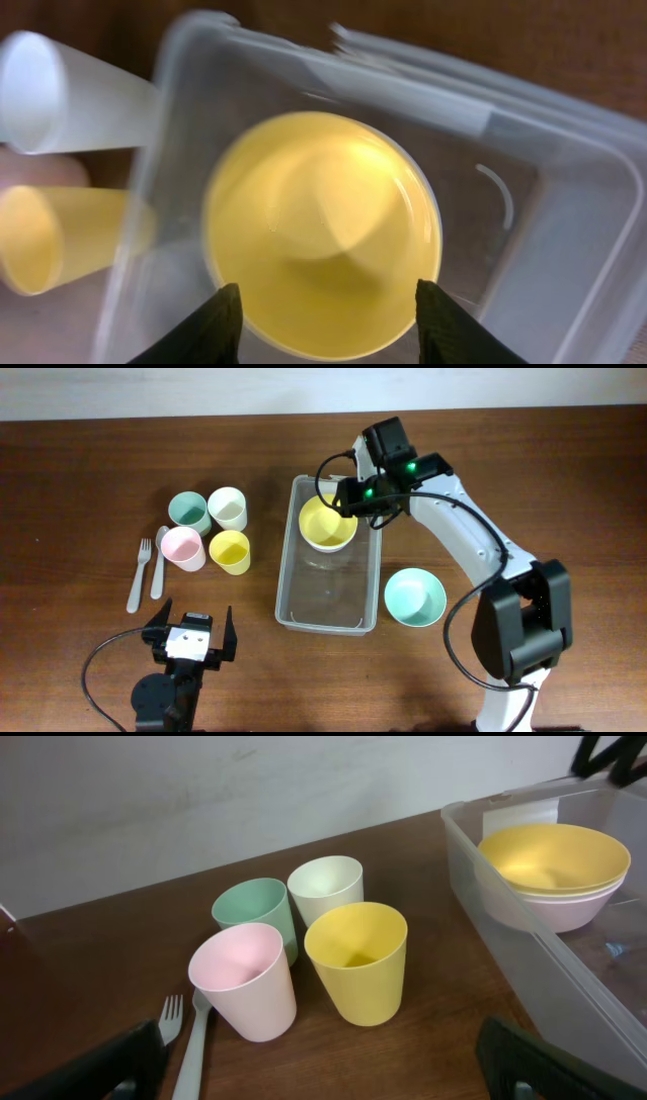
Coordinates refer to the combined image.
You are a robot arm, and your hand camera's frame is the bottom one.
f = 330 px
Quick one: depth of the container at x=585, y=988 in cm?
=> Looks like 17 cm.
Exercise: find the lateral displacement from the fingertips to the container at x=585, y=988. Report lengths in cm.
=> Estimate: 13 cm to the right.
